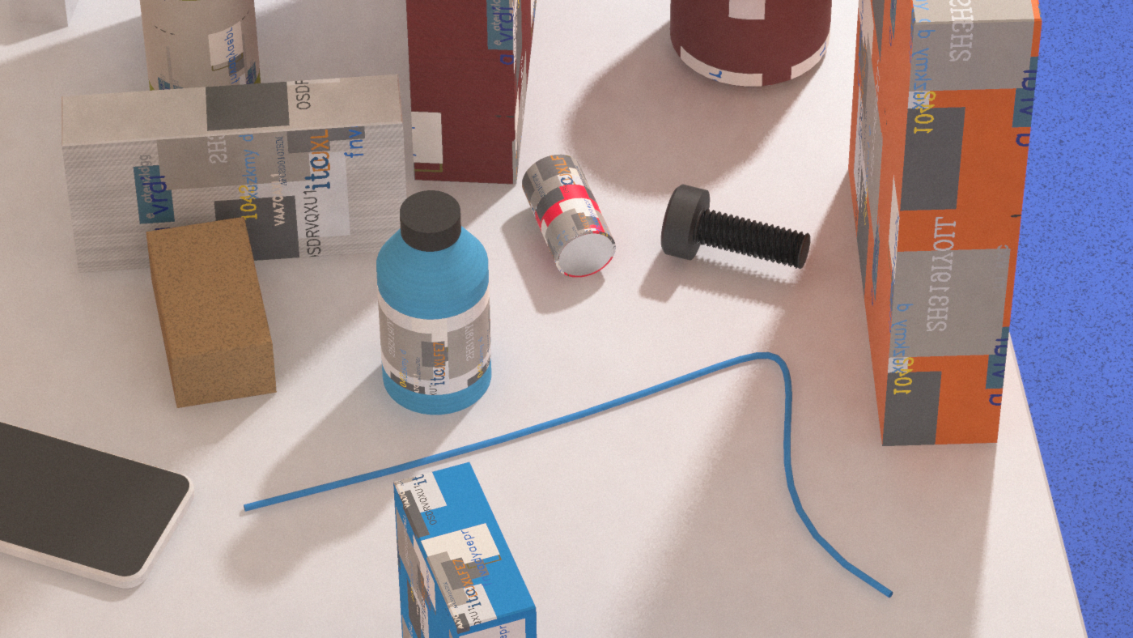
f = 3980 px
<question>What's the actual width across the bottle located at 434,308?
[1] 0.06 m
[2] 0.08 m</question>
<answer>1</answer>
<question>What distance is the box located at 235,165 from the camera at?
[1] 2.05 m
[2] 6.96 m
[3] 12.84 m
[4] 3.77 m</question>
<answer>1</answer>
